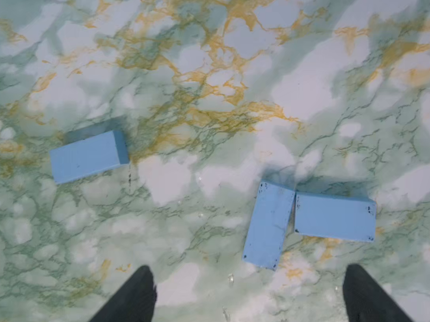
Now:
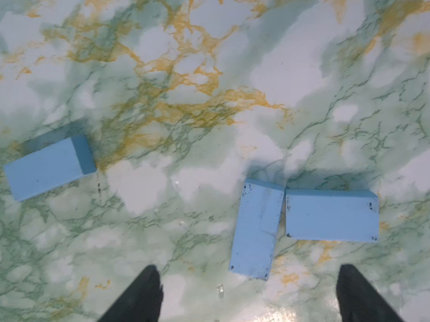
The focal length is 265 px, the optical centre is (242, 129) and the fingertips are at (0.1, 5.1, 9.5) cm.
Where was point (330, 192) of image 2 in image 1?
[334, 197]
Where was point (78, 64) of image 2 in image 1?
[124, 69]
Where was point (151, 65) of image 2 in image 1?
[187, 75]
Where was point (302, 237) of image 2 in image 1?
[308, 234]
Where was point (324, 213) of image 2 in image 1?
[328, 214]
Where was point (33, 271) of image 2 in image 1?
[59, 250]
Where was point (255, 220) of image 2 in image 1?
[268, 215]
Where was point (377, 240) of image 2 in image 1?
[373, 241]
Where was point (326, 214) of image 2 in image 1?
[331, 214]
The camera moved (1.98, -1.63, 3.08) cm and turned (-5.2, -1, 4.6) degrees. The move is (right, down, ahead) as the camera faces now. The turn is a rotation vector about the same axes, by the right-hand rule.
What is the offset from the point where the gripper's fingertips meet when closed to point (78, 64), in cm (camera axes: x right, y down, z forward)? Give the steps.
Match in image 1: (124, 69)
Lens distortion: small
Without the rotation = (124, 69) rotated by (5.2, 1, -4.6) degrees = (121, 53)
Parallax in x = 121 − 78 = 43 px
Pixels from centre = 121 − 242 = -121 px
Depth = (focal length × move right − pixels from centre × move ahead) ÷ parallax = (265 × 1.98 − (-121) × 3.08) ÷ 43 = (524.7 − (-372.68)) ÷ 43 = 897.38 ÷ 43 = 20.9 cm
Right of the camera ≈ -13.0 cm
Down from the camera ≈ -4.8 cm
Offset = (right, down, depth) − fingertips = (-13.0, -4.8, 20.9) − (0.1, 5.1, 9.5) = (-13.1, -9.9, 11.4) cm
Between the fingers? no
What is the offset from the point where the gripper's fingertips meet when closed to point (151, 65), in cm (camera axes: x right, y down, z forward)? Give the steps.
Match in image 1: (187, 75)
Lens distortion: small
Without the rotation = (187, 75) rotated by (5.2, 1, -4.6) degrees = (185, 54)
Parallax in x = 185 − 151 = 34 px
Pixels from centre = 185 − 242 = -57 px
Depth = (focal length × move right − pixels from centre × move ahead) ÷ parallax = (265 × 1.98 − (-57) × 3.08) ÷ 34 = (524.7 − (-175.56)) ÷ 34 = 700.26 ÷ 34 = 20.6 cm
Right of the camera ≈ -7.1 cm
Down from the camera ≈ -4.7 cm
Offset = (right, down, depth) − fingertips = (-7.1, -4.7, 20.6) − (0.1, 5.1, 9.5) = (-7.2, -9.8, 11.1) cm
Between the fingers? no
